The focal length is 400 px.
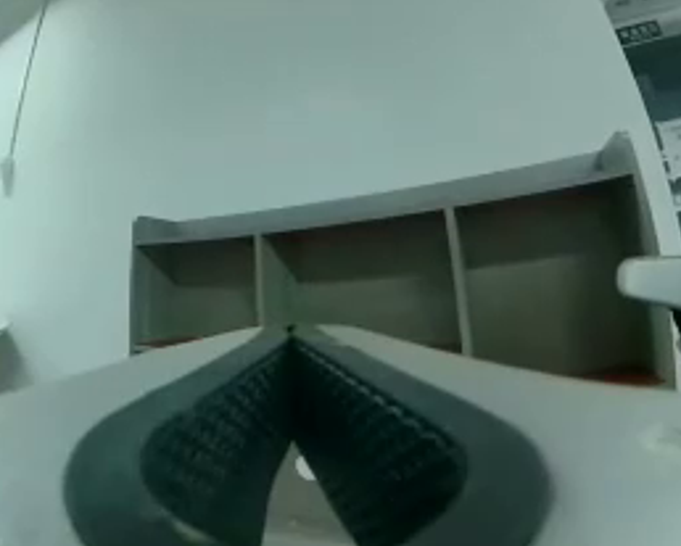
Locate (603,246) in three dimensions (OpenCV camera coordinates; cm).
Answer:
(38.8, -1.8, 56.2)

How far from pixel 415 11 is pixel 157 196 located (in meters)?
0.721

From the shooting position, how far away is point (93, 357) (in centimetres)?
95.7

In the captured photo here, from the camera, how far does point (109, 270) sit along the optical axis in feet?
3.082

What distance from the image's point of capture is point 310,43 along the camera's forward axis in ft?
2.423

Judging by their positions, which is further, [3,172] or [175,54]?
[3,172]

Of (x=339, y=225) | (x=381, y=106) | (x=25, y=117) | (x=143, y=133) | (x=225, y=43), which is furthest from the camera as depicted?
(x=25, y=117)

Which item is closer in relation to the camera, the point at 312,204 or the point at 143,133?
the point at 312,204

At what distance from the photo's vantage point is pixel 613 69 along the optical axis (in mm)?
545

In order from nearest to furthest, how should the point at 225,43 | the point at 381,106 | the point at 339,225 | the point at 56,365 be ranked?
1. the point at 339,225
2. the point at 381,106
3. the point at 225,43
4. the point at 56,365

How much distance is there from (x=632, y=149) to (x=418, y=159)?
33.0 cm

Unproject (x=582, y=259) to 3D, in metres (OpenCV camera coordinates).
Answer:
(0.356, -0.003, 0.573)

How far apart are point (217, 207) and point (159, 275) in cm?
19.1

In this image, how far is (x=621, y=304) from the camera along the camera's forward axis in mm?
557

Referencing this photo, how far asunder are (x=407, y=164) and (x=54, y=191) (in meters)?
1.091

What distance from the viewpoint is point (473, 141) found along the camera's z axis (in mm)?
634

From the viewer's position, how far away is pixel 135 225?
73.3 cm

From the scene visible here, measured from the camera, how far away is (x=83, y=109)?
102.3 centimetres

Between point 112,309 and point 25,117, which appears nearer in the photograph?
point 112,309

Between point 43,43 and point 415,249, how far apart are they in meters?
1.667

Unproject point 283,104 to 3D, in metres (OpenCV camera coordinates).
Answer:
(-0.113, -0.344, 0.762)

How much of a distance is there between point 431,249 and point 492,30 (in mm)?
405

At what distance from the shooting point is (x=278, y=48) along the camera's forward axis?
76.5cm
